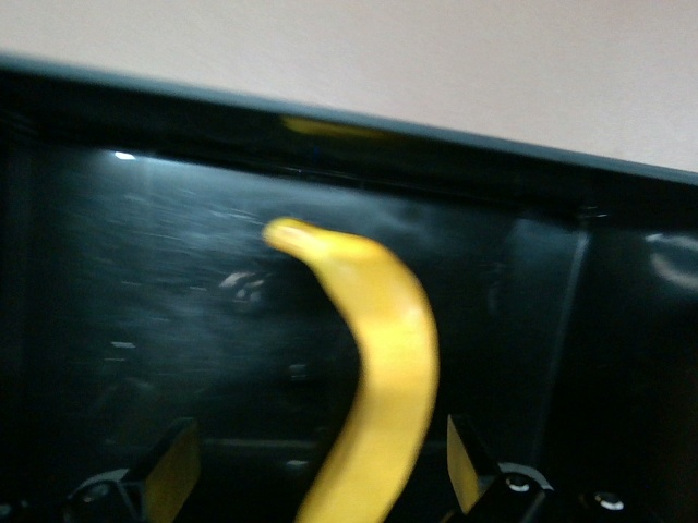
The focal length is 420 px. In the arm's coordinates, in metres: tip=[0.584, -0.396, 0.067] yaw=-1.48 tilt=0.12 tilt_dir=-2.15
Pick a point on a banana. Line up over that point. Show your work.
Banana: at (387, 361)
Going straight down, the gripper lands at: (321, 356)
Gap right in the image ≈ 0.032 m
Gap up in the image ≈ 0.008 m
Image right, in the arm's axes = (cos(yaw), sin(yaw)) = (cos(-1.48), sin(-1.48)) = (0.091, -0.996)
Image up, in the arm's axes = (-sin(yaw), cos(yaw)) = (0.996, 0.091)
Move = gap right · image right + gap up · image up = 0.032 · (0.091, -0.996) + 0.008 · (0.996, 0.091) = (0.011, -0.031) m
Goal = tip + move = (0.584, -0.396) + (0.011, -0.031) = (0.595, -0.427) m
Distance to move = √(0.011² + (-0.031)²) = 0.033 m
Lined up before the move (within 0.02 m)? 0.033 ≥ 0.02, so no
